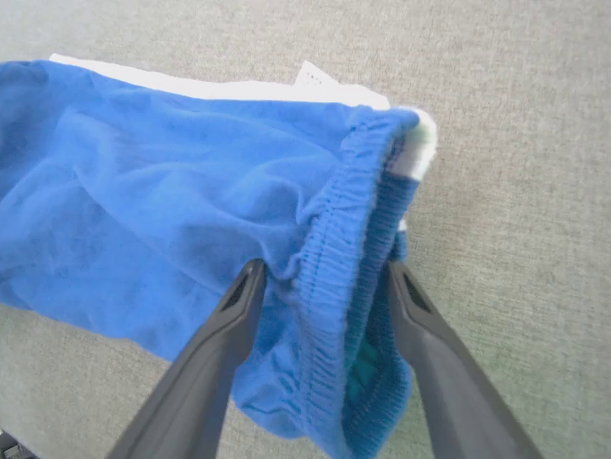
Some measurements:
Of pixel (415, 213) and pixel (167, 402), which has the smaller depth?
pixel (167, 402)
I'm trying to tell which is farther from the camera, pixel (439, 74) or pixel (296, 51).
pixel (296, 51)
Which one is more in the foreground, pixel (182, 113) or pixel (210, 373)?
pixel (210, 373)
